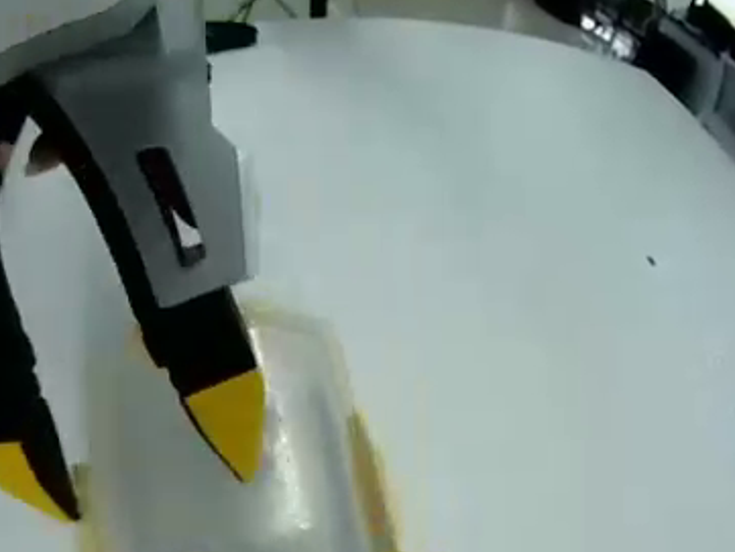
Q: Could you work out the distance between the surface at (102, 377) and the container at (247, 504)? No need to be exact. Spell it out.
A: Twelve centimetres.
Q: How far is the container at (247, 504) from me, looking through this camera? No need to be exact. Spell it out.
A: Nineteen centimetres.
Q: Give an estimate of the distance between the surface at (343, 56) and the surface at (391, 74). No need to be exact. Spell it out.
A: Seven centimetres.
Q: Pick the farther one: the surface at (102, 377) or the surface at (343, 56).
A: The surface at (343, 56).
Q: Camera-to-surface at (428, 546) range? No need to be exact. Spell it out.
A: Nineteen centimetres.
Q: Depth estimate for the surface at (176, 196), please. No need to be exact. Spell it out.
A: Eight centimetres.
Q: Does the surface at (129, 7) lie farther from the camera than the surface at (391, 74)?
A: No.
